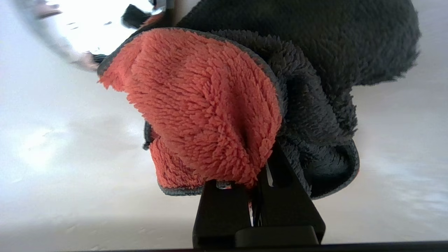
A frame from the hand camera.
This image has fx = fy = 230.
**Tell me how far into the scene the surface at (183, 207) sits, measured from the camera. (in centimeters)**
Estimated at 18.8 centimeters.

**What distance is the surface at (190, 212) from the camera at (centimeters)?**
18.8 centimeters, roughly.

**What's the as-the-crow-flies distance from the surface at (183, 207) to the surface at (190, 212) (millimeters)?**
They're about 7 millimeters apart.

